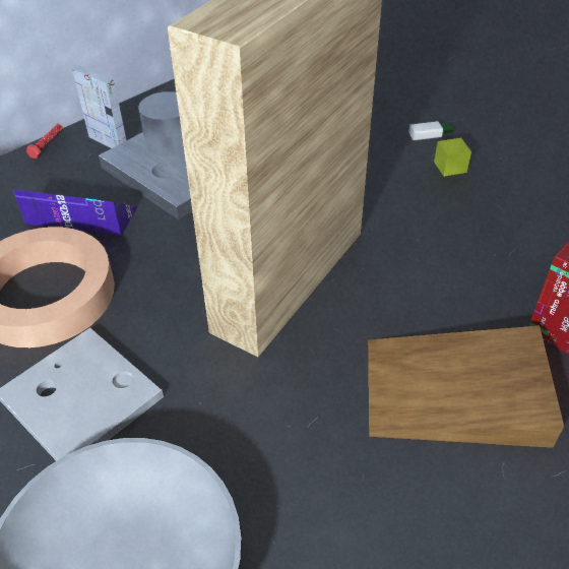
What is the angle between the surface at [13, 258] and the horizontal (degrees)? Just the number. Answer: 90
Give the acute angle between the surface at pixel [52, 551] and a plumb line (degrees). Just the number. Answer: 62
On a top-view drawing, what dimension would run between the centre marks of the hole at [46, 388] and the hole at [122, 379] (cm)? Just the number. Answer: 5.2
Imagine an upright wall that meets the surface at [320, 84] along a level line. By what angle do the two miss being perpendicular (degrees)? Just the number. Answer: 90
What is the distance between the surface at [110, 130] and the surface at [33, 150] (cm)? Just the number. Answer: 7.9
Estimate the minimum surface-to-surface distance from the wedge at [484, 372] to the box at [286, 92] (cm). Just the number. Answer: 6.1
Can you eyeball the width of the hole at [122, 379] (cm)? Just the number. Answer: 1.5
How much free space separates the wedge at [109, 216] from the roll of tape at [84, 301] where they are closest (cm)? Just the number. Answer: 2.3
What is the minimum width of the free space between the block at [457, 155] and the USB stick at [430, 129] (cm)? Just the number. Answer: 3.7
